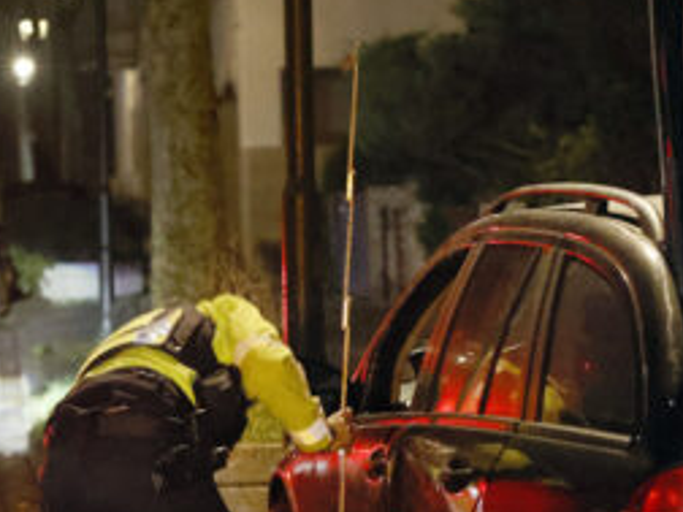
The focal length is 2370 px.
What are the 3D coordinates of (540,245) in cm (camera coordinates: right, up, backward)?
(51, 3, -603)

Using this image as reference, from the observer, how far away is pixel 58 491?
20.5ft

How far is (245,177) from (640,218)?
25135 millimetres

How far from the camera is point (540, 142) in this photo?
25081mm

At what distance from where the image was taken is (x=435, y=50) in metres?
26.2

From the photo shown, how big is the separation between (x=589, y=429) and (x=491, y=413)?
63 cm

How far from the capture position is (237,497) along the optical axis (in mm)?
11704

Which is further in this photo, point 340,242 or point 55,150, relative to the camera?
point 55,150

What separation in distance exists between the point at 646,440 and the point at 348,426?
1.97 meters

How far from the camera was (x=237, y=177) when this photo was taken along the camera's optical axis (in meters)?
31.5

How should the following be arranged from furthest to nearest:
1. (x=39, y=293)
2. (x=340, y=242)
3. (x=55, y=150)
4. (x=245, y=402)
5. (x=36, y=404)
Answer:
(x=55, y=150) → (x=39, y=293) → (x=36, y=404) → (x=340, y=242) → (x=245, y=402)

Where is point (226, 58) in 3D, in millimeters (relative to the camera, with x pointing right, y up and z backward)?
(-1518, 2602, -31412)

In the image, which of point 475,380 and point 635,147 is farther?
point 635,147

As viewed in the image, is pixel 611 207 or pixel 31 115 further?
pixel 31 115

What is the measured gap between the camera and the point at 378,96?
26.7 m

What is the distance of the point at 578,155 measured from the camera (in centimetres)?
2250

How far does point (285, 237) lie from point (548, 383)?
18.5ft

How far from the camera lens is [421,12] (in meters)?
30.4

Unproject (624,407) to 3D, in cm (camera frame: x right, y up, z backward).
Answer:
(64, -34, -536)

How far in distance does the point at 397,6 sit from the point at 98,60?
9147mm

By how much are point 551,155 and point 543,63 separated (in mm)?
1690

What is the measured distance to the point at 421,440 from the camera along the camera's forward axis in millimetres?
6389

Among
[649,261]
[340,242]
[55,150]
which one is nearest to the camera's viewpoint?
[649,261]
